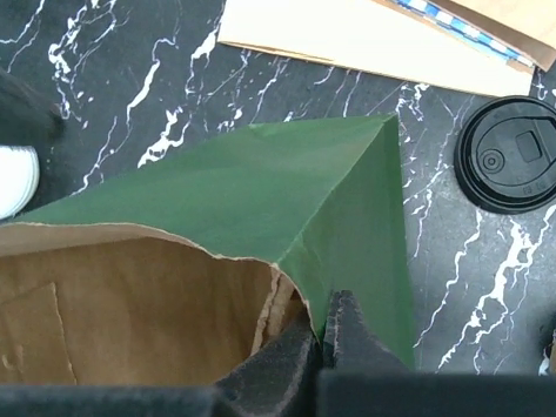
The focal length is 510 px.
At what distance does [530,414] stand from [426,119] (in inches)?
16.02

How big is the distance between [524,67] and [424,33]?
8.5 cm

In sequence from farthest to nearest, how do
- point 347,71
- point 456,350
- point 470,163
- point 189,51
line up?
point 189,51 → point 347,71 → point 456,350 → point 470,163

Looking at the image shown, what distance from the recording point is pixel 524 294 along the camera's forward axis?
379mm

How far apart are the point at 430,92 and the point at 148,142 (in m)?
0.253

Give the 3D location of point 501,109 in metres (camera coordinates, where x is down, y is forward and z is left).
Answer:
(-0.073, 0.359, -0.164)

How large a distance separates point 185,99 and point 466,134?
248 mm

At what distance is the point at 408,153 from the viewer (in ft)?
1.356

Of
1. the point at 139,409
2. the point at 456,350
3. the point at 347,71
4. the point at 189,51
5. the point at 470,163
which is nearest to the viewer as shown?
the point at 139,409

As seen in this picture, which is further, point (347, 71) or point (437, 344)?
point (347, 71)

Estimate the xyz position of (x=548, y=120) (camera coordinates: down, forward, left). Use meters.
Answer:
(-0.065, 0.349, -0.196)

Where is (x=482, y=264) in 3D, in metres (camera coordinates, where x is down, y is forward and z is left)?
(0.045, 0.391, -0.165)

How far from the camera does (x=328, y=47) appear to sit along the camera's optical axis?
435mm

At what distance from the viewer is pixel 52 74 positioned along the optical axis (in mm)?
517

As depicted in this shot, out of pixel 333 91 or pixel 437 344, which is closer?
pixel 437 344

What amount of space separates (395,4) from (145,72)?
9.06 inches

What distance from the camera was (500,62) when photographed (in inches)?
15.38

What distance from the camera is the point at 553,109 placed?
35.9 cm

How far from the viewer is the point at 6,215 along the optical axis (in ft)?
1.636

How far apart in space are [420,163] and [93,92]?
306 millimetres

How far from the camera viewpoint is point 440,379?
0.032 m

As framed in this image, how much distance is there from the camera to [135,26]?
0.495 meters

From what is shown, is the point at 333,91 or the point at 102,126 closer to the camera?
the point at 333,91
